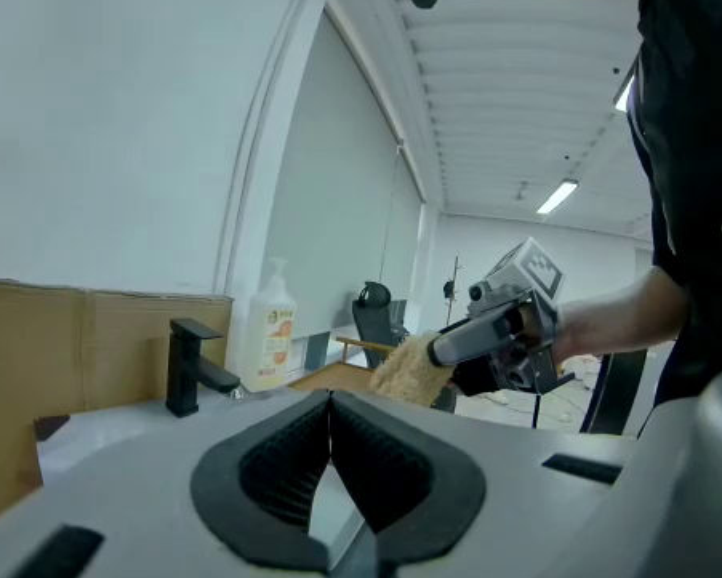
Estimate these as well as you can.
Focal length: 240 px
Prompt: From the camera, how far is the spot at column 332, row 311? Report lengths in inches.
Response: Roughly 58.1in

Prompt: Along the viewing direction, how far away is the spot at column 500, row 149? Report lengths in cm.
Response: Roughly 247.9cm

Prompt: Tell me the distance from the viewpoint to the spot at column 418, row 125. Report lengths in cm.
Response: Roughly 228.9cm

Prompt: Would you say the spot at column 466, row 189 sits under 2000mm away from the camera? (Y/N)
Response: N

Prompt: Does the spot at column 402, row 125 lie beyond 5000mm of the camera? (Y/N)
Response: N

